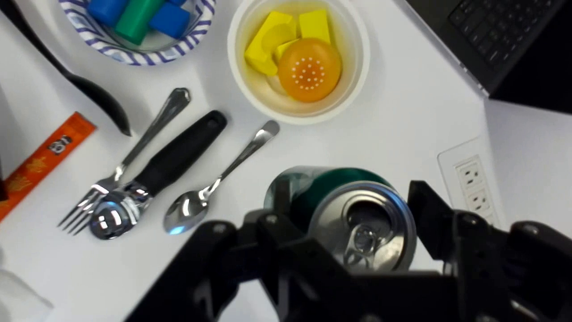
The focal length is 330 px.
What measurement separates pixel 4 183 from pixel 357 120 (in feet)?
1.330

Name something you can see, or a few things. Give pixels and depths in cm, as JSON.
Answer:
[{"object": "laptop", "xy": [496, 42], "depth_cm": 45.3}]

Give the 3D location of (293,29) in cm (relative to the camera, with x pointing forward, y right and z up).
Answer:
(35.9, 0.5, 14.6)

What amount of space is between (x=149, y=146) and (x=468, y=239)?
35.2cm

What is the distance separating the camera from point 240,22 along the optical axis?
0.332 meters

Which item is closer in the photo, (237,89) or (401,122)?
(237,89)

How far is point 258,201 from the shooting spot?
40.4 cm

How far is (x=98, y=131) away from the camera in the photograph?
0.366 metres

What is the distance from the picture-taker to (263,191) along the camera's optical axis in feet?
1.329

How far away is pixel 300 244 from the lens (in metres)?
0.099

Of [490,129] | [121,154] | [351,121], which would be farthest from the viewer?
[490,129]

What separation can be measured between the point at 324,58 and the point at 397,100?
139 millimetres

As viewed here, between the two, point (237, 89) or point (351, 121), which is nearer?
point (237, 89)

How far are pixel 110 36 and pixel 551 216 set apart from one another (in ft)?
2.127

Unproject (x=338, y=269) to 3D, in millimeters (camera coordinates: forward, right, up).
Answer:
(89, 13, -29)

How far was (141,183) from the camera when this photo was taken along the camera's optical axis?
0.351 m

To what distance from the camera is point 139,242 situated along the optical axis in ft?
1.242

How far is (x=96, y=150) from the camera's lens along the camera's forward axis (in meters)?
0.366
